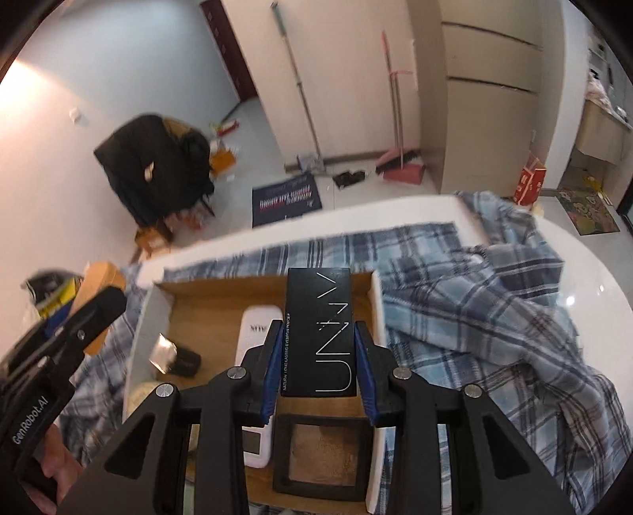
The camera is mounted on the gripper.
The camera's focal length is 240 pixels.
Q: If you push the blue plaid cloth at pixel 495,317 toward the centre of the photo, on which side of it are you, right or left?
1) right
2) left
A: 1
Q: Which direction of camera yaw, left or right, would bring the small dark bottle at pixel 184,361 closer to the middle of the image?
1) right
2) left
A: 2
